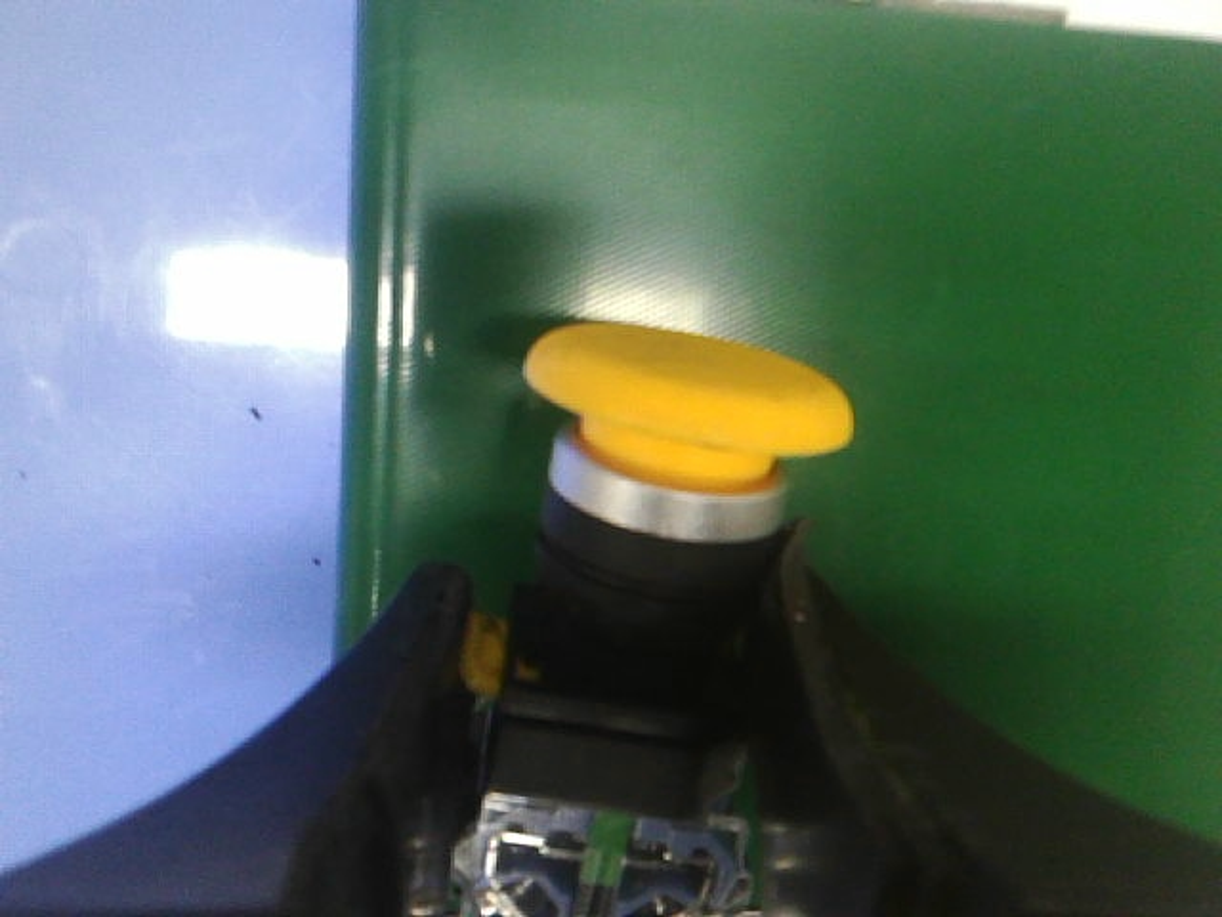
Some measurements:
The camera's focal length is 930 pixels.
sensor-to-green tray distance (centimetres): 15
